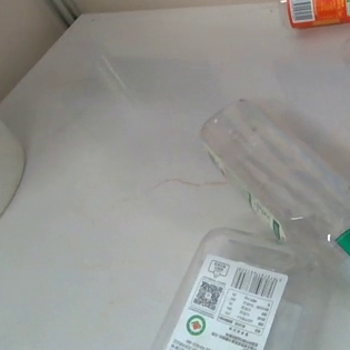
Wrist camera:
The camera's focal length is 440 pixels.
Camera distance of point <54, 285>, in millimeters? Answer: ~428 millimeters.
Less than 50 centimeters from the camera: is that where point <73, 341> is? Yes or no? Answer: Yes.
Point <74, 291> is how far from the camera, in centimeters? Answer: ~41.2 centimeters.
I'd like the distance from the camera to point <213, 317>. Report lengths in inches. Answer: ~11.1 inches.
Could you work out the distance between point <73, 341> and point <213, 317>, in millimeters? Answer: ~156 millimeters.
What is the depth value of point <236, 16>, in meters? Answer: ~0.573 meters.
